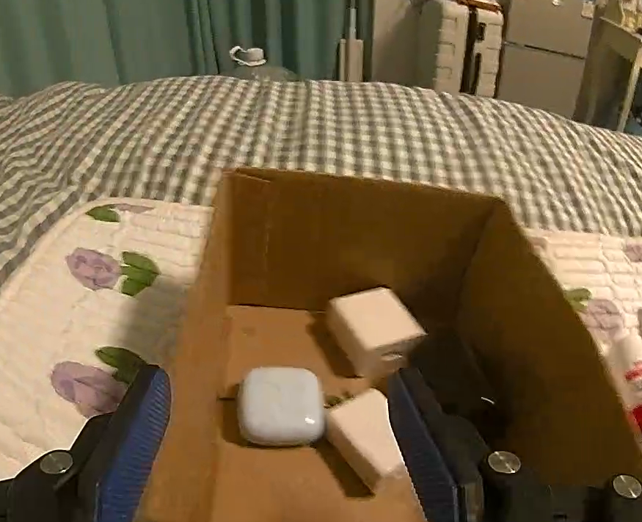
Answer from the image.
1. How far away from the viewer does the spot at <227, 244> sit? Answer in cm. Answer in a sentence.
The distance from the camera to the spot at <227, 244> is 28.1 cm.
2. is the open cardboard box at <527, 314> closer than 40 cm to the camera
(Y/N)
Y.
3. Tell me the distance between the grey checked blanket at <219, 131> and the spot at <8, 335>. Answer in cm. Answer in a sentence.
The straight-line distance between the grey checked blanket at <219, 131> and the spot at <8, 335> is 31.3 cm.
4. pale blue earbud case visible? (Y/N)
Y.
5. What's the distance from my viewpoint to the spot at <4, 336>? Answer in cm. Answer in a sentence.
The camera's distance to the spot at <4, 336> comes out to 21.6 cm.
